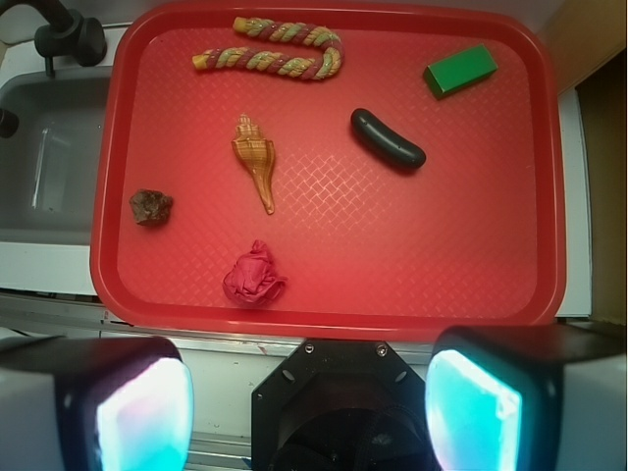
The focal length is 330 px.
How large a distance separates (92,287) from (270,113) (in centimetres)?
23.8

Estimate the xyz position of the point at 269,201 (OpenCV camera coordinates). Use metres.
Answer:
(-0.026, -0.035, 0.293)

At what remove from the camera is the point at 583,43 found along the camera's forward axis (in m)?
0.248

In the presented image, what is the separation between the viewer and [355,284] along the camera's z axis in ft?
0.946

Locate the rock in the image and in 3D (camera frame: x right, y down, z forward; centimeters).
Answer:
(152, 206), at (-12.4, -2.9, 27.2)

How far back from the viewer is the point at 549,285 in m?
0.274

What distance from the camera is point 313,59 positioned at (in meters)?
0.295

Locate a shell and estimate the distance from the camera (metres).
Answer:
[256, 160], 0.276 metres

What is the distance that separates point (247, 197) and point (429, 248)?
0.171m

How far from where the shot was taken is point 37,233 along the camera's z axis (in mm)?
310

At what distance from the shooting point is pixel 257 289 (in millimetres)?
247

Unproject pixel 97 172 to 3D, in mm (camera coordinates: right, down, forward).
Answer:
(-200, -68, 312)

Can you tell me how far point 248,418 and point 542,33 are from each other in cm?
47.2

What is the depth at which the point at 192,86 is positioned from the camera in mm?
310

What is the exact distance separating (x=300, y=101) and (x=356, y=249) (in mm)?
149

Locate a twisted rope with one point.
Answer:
[276, 58]

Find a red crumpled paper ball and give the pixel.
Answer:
(253, 276)

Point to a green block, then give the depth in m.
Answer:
(460,72), 0.289 m

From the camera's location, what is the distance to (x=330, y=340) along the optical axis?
0.908 feet
